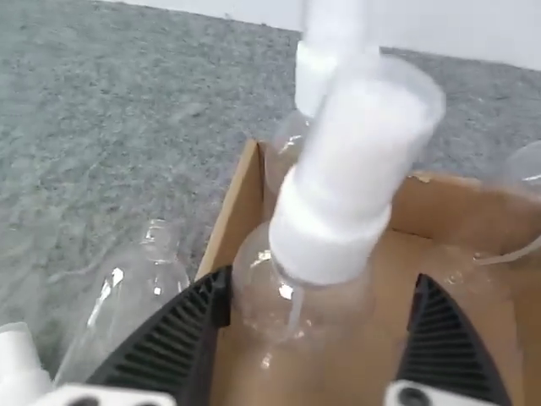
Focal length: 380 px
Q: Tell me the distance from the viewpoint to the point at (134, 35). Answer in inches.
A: 12.0 in.
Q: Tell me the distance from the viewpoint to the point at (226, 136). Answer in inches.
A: 10.0 in.
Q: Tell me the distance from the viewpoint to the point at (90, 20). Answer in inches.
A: 12.4 in.
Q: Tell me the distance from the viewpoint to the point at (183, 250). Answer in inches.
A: 8.2 in.
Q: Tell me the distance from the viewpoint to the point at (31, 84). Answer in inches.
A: 10.6 in.
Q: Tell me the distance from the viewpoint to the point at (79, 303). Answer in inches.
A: 7.5 in.
